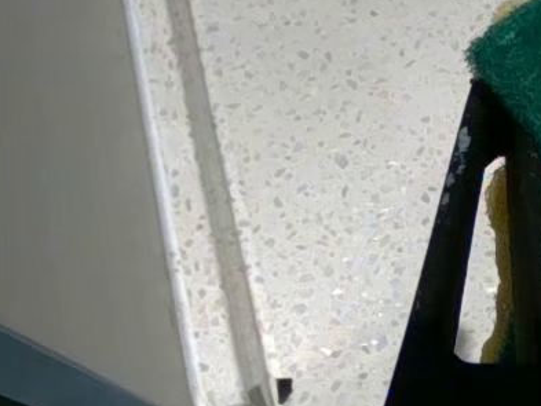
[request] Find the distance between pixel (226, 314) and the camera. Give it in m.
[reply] Roughly 0.294 meters from the viewpoint.
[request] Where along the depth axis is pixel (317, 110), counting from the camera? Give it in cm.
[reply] Depth: 34.7 centimeters.
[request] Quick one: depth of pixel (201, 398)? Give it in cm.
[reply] 28.0 centimeters.
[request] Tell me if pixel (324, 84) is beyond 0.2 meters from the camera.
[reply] Yes.
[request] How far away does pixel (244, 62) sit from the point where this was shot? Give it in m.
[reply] I'd say 0.358 meters.
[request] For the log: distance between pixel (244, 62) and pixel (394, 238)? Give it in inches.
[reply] 3.7 inches
